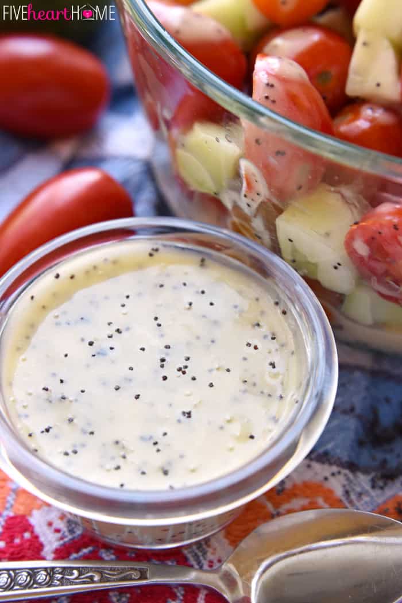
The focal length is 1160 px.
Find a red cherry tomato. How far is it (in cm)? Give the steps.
Pixel: (297, 108)
Opposite edges: (281, 58), (289, 199)
Span in the image = sqrt((289 - 281)^2 + (199 - 58)^2) = 141 px
Real span: about 2.9 cm
Distance = focal length * real span / span in the image = 1160 * 2.9 / 141 = 23.9 cm
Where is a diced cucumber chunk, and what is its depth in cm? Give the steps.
Pixel: (319, 237)
Opposite edges: (313, 191), (329, 289)
Span in the image = sqrt((329 - 313)^2 + (289 - 191)^2) = 99 px
Real span: about 2.1 cm
Distance = focal length * real span / span in the image = 1160 * 2.1 / 99 = 24.6 cm
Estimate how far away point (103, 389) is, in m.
0.237
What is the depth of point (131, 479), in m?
0.224
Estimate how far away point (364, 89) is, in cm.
25.7
